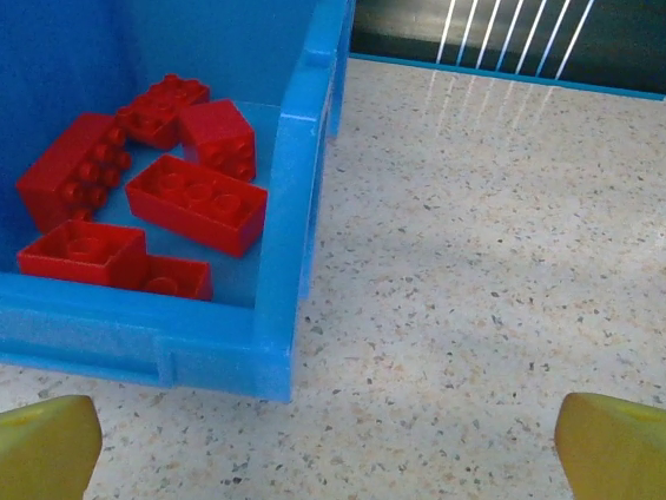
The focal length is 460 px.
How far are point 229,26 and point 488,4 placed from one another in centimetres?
23.7

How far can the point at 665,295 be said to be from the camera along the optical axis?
239mm

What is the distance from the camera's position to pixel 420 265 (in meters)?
0.238

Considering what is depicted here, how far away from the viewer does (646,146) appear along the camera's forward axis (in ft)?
1.118

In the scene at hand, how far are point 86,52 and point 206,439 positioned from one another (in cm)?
20.9

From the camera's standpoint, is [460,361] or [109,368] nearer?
[109,368]

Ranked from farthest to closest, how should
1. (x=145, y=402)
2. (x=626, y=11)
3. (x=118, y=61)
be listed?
(x=626, y=11), (x=118, y=61), (x=145, y=402)

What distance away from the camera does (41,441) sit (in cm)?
7.4

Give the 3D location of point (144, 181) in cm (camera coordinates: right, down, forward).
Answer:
(-9.3, -3.4, 22.4)

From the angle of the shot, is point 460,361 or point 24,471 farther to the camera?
point 460,361

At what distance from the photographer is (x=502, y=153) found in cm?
31.6

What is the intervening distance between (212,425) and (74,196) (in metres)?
0.125

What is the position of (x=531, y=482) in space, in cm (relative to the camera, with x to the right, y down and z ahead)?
(7.2, 8.5, 16.9)

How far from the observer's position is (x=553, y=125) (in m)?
0.349

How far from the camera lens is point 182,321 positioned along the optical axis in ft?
0.451

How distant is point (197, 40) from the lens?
0.289 meters

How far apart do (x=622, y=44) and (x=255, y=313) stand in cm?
43.6

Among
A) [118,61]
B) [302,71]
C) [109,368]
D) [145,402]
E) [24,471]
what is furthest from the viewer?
[118,61]

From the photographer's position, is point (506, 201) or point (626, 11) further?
point (626, 11)

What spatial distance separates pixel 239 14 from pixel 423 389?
23.7 centimetres

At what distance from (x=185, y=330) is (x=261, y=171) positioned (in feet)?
0.496

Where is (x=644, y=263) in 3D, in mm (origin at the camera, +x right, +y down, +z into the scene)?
(170, 7, 255)

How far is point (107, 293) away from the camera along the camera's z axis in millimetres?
141
